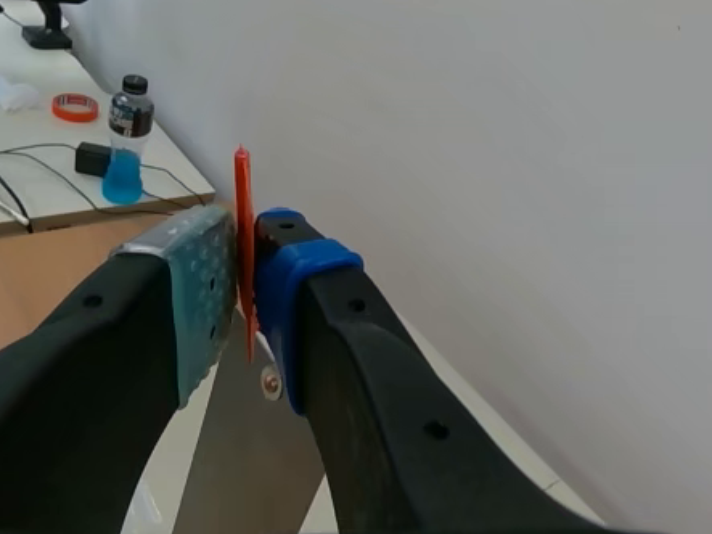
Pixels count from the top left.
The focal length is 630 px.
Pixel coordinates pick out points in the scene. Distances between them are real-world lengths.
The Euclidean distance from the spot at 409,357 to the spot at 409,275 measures 80.3 cm.
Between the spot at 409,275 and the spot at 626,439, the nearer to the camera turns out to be the spot at 626,439.
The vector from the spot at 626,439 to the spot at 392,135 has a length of 45.2 cm.
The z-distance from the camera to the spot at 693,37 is 56.4 cm.
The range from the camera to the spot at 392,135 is 84.5 cm.
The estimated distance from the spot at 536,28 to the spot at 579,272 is 26.5 cm.
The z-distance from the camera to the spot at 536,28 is 66.5 cm.
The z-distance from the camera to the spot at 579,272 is 69.5 cm.
